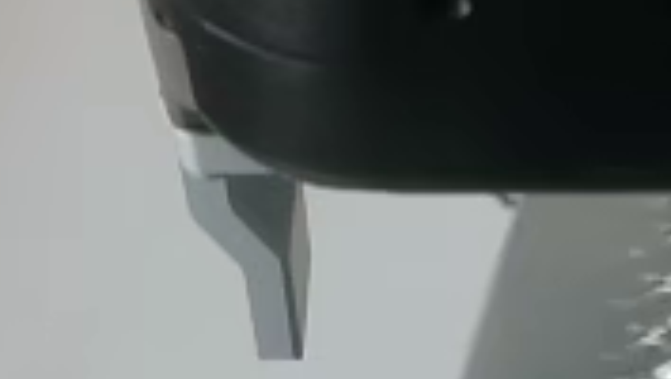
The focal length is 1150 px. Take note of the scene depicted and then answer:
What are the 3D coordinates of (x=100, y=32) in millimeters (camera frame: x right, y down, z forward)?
(-262, -174, 1336)

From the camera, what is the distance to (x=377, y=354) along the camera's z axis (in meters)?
1.171

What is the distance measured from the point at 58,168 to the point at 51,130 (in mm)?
46

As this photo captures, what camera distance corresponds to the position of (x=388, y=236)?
1.205m

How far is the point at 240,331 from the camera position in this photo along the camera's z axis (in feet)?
3.957

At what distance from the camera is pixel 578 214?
0.425 meters

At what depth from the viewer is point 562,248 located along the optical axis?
42.3 cm

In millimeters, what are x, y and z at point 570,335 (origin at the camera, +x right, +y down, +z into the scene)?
(86, 53, 412)

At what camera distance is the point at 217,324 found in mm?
1214

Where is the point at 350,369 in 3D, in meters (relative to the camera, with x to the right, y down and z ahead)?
(0.015, 0.185, 1.171)

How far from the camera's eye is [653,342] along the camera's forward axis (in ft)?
1.323

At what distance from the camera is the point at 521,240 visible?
16.84 inches

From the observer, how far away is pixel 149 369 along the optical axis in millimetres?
1215
